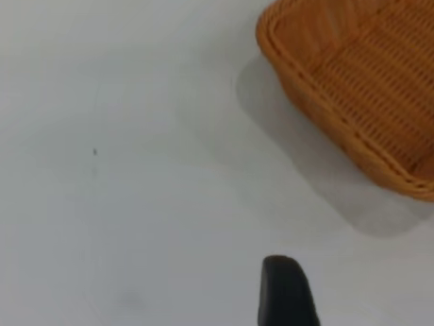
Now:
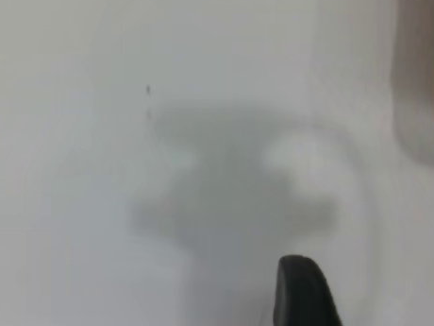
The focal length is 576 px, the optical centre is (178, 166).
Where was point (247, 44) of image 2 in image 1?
[191, 110]
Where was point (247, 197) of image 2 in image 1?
[196, 248]
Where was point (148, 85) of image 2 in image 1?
[97, 146]
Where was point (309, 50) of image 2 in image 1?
[248, 114]
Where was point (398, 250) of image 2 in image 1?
[353, 298]
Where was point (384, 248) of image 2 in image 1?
[338, 295]
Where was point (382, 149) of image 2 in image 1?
[323, 198]
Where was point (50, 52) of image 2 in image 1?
[3, 118]
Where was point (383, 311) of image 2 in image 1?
out of view
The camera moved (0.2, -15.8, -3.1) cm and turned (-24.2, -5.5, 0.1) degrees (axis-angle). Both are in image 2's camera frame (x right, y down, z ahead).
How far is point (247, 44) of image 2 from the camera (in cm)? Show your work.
Same point in image 1: (191, 110)
Lens distortion: small
Corrected for the turn = (191, 110) rotated by (24.2, 5.5, -0.1) degrees = (253, -165)
Shift in y = -165 - 44 = -209 px
Pixels from centre = -165 - 166 = -331 px
Depth = (focal length × move down - pixels from centre × move ahead) / shift = (576 × (-15.8) - (-331) × (-3.1)) / (-209) = (-9100.8 - 1026.1) / (-209) = -10126.9 / (-209) = 48.5 cm
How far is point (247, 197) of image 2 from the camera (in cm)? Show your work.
Same point in image 1: (196, 248)
Lens distortion: small
Corrected for the turn = (196, 248) rotated by (24.2, 5.5, -0.1) degrees = (254, -1)
Shift in y = -1 - 197 = -198 px
Pixels from centre = -1 - 166 = -167 px
Depth = (focal length × move down - pixels from centre × move ahead) / shift = (576 × (-15.8) - (-167) × (-3.1)) / (-198) = (-9100.8 - 517.7) / (-198) = -9618.5 / (-198) = 48.6 cm
